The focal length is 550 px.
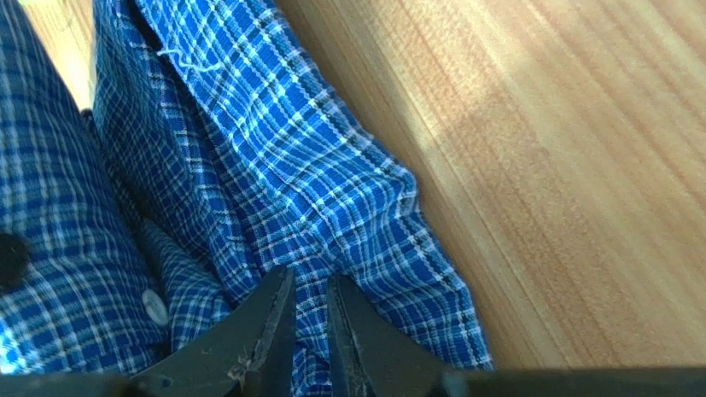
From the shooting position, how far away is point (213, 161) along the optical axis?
152 mm

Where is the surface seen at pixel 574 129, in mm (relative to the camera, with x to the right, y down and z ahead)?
(33, -10, 85)

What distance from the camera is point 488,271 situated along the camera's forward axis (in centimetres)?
10.8

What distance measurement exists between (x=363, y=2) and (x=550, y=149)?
48 millimetres

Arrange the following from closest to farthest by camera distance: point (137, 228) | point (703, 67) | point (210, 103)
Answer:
point (703, 67), point (210, 103), point (137, 228)

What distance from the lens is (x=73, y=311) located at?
135 millimetres

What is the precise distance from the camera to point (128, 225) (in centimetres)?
17.8

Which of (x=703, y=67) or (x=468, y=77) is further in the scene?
(x=468, y=77)

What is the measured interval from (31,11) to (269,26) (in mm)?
326

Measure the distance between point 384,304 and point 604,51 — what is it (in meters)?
0.070

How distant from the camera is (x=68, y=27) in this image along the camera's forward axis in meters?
0.295

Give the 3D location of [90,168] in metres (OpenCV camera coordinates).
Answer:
(-0.076, -0.009, 0.155)

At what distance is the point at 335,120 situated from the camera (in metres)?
0.114

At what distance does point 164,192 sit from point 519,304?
0.377ft

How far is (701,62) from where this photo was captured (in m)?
0.069

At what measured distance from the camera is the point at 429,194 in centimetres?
11.4

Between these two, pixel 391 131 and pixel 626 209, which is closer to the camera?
pixel 626 209

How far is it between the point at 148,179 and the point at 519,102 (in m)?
0.125

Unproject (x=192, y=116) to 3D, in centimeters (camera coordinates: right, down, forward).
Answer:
(-4.4, -2.2, 14.9)

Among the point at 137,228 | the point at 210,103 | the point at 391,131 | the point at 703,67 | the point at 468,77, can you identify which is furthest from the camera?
the point at 137,228

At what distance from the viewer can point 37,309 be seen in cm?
13.1

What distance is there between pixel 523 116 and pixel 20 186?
12.3cm

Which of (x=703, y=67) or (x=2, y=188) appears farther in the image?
(x=2, y=188)
